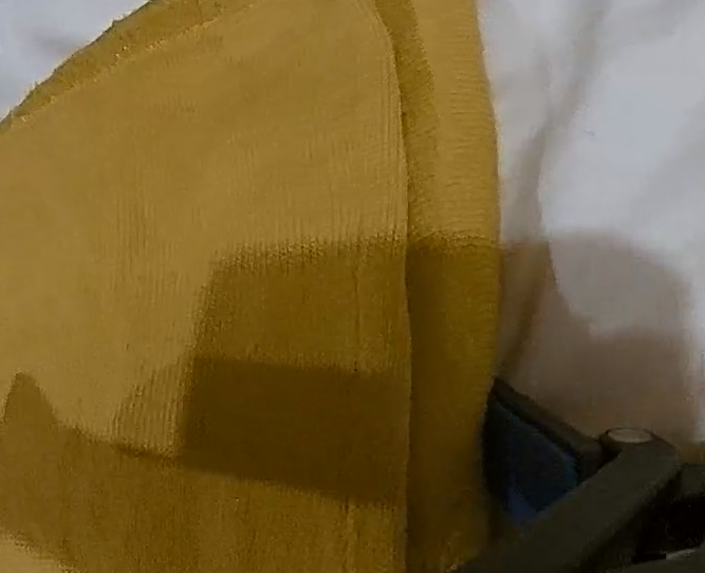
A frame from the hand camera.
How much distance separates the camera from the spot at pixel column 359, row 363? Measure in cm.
13.6 cm
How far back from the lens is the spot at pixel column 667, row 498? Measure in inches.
3.4 in
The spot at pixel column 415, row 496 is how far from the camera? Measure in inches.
4.9 in
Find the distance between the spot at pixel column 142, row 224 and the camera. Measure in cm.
18.0 cm
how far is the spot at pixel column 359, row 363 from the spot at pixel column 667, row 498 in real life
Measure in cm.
6.2 cm
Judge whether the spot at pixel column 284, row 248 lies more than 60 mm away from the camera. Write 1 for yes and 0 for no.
1
